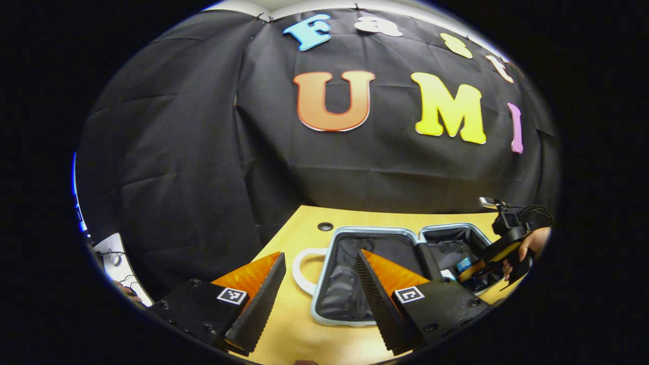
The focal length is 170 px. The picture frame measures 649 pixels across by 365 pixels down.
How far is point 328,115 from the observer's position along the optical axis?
1.725 feet

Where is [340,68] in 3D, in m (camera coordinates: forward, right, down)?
(0.464, 0.058, -0.484)

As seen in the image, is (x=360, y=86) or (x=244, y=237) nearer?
(x=360, y=86)

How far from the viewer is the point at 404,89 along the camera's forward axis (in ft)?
1.431

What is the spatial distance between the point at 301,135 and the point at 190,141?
404mm

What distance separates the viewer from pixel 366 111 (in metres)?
0.496

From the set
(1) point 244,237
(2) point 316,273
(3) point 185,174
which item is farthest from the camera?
(1) point 244,237

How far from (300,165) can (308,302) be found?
500 millimetres

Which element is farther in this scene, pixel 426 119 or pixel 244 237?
pixel 244 237

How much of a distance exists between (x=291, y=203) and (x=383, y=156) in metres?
0.420

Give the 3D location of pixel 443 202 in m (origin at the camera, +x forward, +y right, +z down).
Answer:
(0.525, 0.483, 0.093)

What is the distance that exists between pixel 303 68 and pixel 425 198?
0.747m

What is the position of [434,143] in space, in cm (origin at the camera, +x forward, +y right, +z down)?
(46.8, 39.2, -15.9)

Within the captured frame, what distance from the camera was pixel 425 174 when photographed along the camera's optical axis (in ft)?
1.668

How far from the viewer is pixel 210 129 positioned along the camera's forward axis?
0.433m

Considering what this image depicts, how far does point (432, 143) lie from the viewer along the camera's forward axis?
1.543ft

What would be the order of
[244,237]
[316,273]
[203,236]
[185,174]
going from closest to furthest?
[316,273], [185,174], [203,236], [244,237]

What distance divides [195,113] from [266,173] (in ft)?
1.289

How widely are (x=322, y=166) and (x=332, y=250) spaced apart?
1.139 ft

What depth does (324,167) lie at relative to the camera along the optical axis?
1.910ft

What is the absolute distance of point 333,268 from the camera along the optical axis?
289 mm

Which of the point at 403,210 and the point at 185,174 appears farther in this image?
the point at 403,210

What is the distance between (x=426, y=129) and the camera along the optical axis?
46.2 cm
